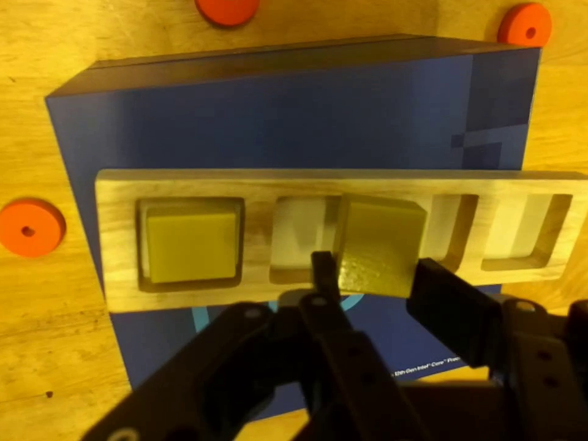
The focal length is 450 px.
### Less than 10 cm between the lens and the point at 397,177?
no

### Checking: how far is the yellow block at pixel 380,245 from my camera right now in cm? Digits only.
15.8

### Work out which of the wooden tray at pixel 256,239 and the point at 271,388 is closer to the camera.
point at 271,388

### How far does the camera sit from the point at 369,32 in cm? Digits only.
28.5

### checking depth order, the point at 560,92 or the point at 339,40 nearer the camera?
point at 339,40

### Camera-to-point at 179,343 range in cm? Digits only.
19.9

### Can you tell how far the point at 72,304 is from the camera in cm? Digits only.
30.9

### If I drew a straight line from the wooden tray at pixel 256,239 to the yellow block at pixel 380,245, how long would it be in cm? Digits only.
4.8

